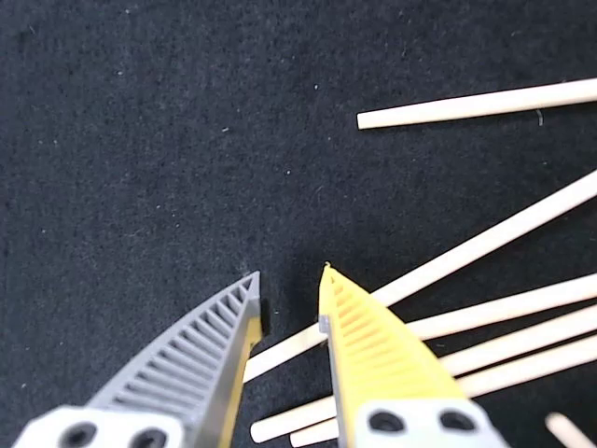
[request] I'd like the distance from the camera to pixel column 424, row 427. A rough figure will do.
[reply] 73 mm
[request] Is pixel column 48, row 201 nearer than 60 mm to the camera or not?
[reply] nope
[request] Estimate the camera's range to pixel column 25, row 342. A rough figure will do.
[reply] 148 mm
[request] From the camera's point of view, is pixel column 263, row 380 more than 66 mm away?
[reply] yep
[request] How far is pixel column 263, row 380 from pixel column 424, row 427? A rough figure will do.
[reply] 70 mm
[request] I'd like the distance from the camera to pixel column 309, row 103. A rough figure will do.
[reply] 132 mm
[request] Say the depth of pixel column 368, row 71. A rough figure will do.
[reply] 129 mm
